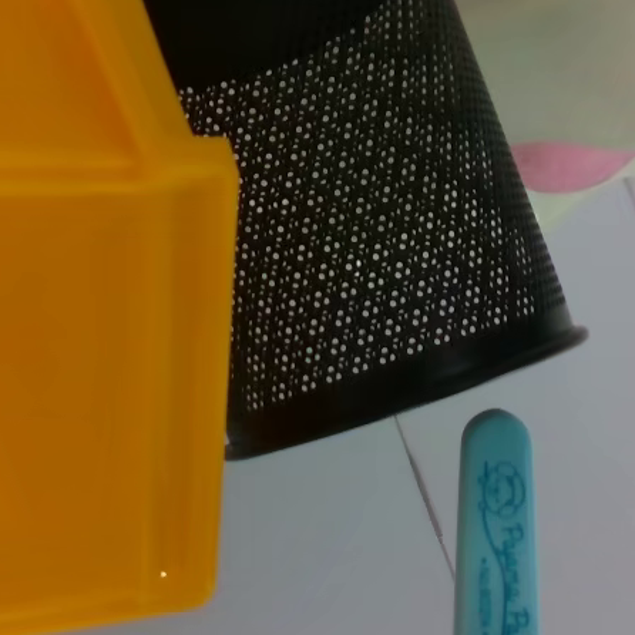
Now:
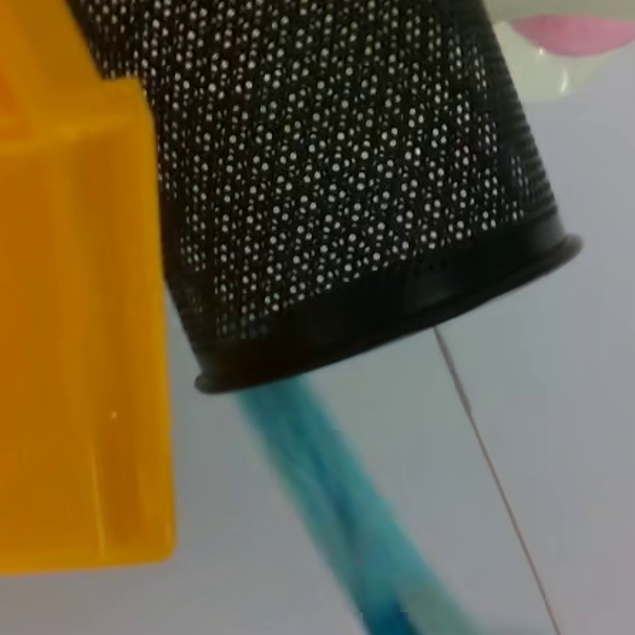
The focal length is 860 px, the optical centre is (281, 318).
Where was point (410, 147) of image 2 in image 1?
[447, 235]
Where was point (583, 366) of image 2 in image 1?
[549, 503]
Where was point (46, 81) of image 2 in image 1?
[156, 131]
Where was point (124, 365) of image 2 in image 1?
[188, 409]
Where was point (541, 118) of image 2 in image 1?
hidden
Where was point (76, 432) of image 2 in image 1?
[131, 477]
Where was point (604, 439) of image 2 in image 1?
[572, 579]
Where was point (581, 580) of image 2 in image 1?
out of view
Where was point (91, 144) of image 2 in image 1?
[185, 193]
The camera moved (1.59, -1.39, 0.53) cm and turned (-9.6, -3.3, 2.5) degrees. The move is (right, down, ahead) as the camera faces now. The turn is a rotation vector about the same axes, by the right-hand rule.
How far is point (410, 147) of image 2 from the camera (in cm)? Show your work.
In image 1: (447, 235)
Lens distortion: small
Without the rotation = (447, 235) rotated by (9.6, 3.3, -2.5) degrees = (498, 75)
Disparity in x = 498 - 410 = 88 px
Pixels from centre = 498 - 281 = 217 px
Depth = (focal length × move right - pixels from centre × move ahead) / disparity = (860 × 1.59 - 217 × 0.53) / 88 = (1367.4 - 115.01) / 88 = 1252.39 / 88 = 14.2 cm
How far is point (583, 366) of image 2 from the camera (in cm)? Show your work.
In image 1: (549, 503)
Lens distortion: small
Without the rotation = (549, 503) rotated by (9.6, 3.3, -2.5) degrees = (603, 345)
Disparity in y = 345 - 366 = -21 px
Pixels from centre = 345 - 318 = 27 px
Depth = (focal length × move down - pixels from centre × move ahead) / disparity = (860 × (-1.39) - 27 × 0.53) / (-21) = (-1195.4 - 14.31) / (-21) = -1209.71 / (-21) = 57.6 cm
